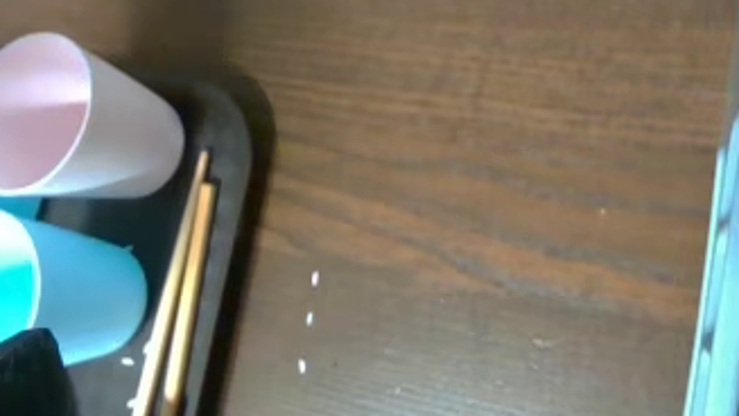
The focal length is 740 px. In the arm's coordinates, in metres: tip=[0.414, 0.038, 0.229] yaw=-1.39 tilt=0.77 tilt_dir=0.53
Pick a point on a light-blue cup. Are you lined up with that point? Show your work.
Light-blue cup: pixel (12, 274)
Going straight down, the gripper lands at: (624, 354)
Offset right in the image ≈ -0.283 m
Offset up in the image ≈ 0.033 m
Image right, in the arm's axes = (cos(yaw), sin(yaw)) = (cos(-1.39), sin(-1.39)) = (0.180, -0.984)
Image up, in the arm's axes = (-sin(yaw), cos(yaw)) = (0.984, 0.180)
Move = offset right × image right + offset up × image up = -0.283 × (0.180, -0.984) + 0.033 × (0.984, 0.180) = (-0.018, 0.284) m
Target = tip + move = (0.414, 0.038) + (-0.018, 0.284) = (0.396, 0.322) m
Length of the move = √((-0.018)² + 0.284²) = 0.285 m
Lined up (within 0.02 m)? 0.285 ≥ 0.02, so no
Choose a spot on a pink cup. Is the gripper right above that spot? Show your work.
Pink cup: pixel (98, 123)
Going straight down, the gripper lands at: (624, 354)
Offset right in the image ≈ -0.218 m
Offset up in the image ≈ 0.097 m
Image right, in the arm's axes = (cos(yaw), sin(yaw)) = (cos(-1.39), sin(-1.39)) = (0.180, -0.984)
Image up, in the arm's axes = (-sin(yaw), cos(yaw)) = (0.984, 0.180)
Move = offset right × image right + offset up × image up = -0.218 × (0.180, -0.984) + 0.097 × (0.984, 0.180) = (0.056, 0.232) m
Target = tip + move = (0.414, 0.038) + (0.056, 0.232) = (0.470, 0.270) m
Length of the move = √(0.056² + 0.232²) = 0.239 m
Lined up (within 0.02 m)? 0.239 ≥ 0.02, so no
